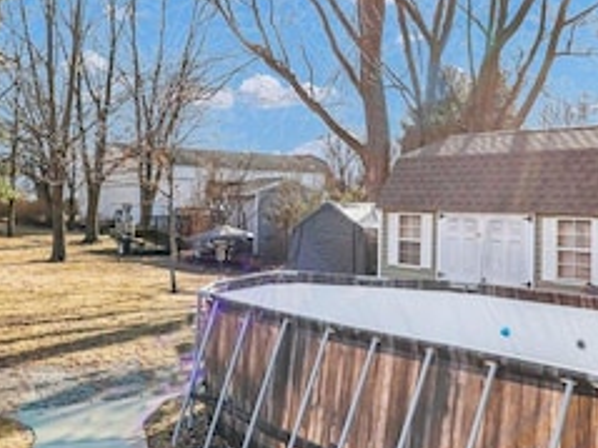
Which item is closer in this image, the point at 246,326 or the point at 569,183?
the point at 246,326

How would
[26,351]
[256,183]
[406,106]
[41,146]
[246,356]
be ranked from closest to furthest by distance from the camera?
[246,356] → [26,351] → [406,106] → [41,146] → [256,183]

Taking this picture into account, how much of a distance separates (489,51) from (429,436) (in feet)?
52.5

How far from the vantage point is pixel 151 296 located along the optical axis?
16470 millimetres

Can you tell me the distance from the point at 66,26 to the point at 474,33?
14700 millimetres

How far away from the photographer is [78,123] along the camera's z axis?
28264 millimetres

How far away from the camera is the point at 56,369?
9900 mm

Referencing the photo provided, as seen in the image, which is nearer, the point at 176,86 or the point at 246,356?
the point at 246,356

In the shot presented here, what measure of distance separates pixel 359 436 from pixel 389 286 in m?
4.23

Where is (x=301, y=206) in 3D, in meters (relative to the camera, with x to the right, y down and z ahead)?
(0.12, -0.60, 25.49)

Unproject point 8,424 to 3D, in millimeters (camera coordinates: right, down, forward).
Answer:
(-2662, 1830, 7551)

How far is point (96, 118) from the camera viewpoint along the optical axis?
2869 cm

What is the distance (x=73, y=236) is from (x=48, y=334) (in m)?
20.5

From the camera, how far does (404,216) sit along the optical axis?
16873 mm

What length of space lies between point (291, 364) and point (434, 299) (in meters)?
3.31

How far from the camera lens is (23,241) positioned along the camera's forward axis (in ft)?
96.4

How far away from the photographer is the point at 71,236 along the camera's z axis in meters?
32.0

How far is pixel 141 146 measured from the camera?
27703 mm

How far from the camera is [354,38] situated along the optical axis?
55.6ft

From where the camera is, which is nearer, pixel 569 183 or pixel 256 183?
pixel 569 183

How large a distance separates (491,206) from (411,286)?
603cm

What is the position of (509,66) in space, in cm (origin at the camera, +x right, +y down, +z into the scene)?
(554, -416, 2026)

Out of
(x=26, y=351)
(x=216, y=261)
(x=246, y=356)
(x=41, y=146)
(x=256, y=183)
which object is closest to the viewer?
(x=246, y=356)
